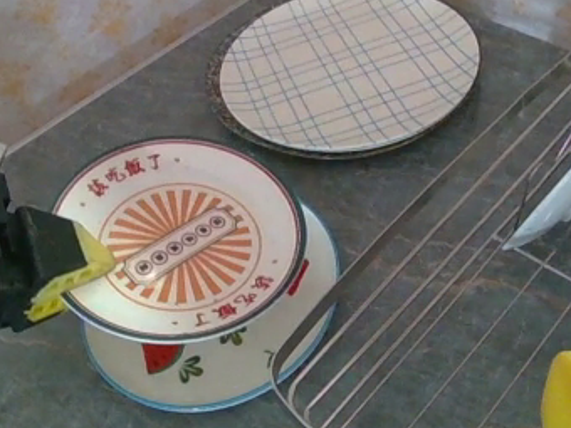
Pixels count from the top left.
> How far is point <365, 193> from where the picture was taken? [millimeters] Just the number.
571
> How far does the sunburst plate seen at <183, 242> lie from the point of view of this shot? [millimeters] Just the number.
462
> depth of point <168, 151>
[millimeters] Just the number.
500
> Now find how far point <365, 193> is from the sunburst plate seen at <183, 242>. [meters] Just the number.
0.181
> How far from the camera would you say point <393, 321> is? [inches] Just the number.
19.4
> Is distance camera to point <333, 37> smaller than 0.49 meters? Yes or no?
no
